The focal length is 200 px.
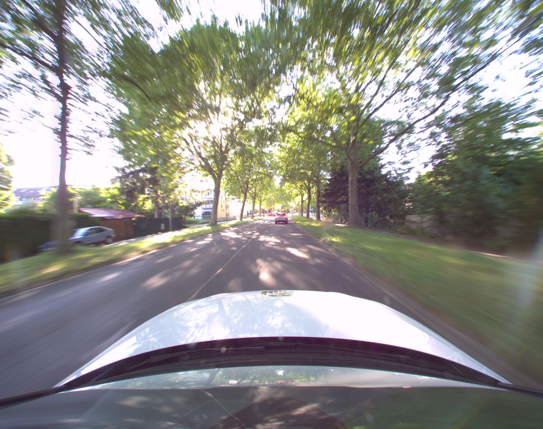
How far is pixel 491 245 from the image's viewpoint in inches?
402

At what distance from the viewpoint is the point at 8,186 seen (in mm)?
25624

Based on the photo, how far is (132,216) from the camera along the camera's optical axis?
2339cm

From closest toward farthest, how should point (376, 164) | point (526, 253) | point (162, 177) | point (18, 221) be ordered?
point (526, 253), point (18, 221), point (162, 177), point (376, 164)

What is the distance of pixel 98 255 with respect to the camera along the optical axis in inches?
278

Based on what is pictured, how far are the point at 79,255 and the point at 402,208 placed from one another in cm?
2442

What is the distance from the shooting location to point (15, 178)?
2626 cm

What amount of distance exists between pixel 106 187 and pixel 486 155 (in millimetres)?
39603

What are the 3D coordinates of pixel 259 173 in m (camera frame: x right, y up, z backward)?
(-2.93, 7.25, -37.21)

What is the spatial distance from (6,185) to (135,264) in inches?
1397

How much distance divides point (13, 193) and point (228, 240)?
36.0 metres

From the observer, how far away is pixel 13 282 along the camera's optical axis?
4.40m

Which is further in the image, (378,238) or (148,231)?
(148,231)

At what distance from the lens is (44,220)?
39.4 feet

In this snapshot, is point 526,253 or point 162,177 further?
point 162,177

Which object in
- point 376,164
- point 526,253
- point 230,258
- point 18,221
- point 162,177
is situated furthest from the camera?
point 376,164

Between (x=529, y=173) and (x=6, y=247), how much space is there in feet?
83.6

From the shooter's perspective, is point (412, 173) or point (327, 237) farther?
point (412, 173)

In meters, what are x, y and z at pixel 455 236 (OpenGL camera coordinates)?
(10.96, -1.40, -12.39)

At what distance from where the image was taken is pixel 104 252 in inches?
290

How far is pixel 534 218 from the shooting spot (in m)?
8.81

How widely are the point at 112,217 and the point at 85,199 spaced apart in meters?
8.88

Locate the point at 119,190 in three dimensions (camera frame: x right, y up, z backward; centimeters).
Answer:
(-1888, 277, -2465)
